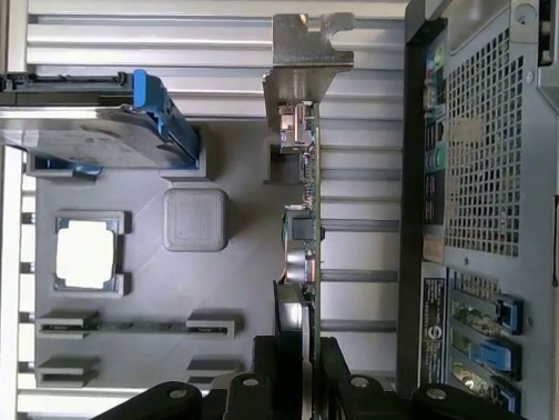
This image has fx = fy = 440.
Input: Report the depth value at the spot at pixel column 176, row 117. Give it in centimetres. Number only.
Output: 24
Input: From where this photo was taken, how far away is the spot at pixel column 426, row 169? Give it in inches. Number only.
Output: 13
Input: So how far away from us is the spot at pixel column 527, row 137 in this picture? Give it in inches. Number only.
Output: 8
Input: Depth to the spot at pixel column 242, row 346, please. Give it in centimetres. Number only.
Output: 34
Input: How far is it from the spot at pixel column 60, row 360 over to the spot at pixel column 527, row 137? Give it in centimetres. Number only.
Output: 34
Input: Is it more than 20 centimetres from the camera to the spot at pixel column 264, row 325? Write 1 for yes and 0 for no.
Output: 1
